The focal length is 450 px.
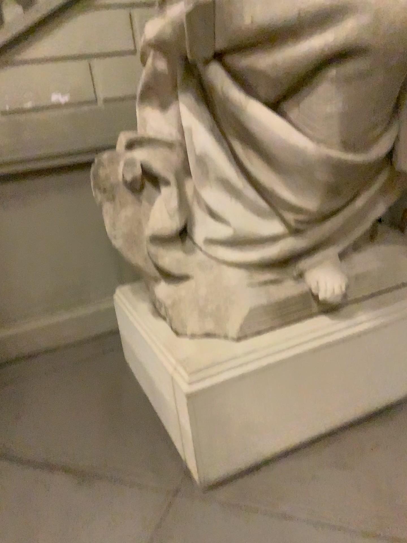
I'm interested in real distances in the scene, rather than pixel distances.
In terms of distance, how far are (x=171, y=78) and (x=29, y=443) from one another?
6.04 ft

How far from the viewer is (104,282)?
320cm

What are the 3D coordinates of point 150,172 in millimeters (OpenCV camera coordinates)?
(-238, -429, 2066)

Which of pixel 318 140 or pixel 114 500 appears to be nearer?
pixel 318 140

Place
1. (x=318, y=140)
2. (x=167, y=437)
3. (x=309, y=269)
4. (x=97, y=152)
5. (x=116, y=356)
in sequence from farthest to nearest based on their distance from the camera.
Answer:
1. (x=97, y=152)
2. (x=116, y=356)
3. (x=167, y=437)
4. (x=309, y=269)
5. (x=318, y=140)

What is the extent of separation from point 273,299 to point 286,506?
0.79 metres

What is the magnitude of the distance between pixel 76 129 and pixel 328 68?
2170mm

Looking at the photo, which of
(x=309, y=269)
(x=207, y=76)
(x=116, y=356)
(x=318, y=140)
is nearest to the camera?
(x=318, y=140)

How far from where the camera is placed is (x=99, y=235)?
122 inches

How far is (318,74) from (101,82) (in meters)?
2.14

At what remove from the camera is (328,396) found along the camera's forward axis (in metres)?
1.93

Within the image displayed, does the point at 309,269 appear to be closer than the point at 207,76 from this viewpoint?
No

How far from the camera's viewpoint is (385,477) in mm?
1732

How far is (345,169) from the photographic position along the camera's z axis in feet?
5.32

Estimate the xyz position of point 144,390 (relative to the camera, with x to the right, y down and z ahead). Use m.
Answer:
(-0.31, 0.65, 2.37)

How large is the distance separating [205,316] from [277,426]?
535mm

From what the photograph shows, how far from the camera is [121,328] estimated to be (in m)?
2.56

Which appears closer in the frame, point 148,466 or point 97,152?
point 148,466

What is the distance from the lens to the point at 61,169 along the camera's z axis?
9.88ft

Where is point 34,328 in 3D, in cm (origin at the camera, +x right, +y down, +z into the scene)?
(-112, 42, 301)

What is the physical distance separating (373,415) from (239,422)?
69cm

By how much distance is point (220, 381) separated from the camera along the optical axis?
1.71m

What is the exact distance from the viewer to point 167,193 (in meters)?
1.99
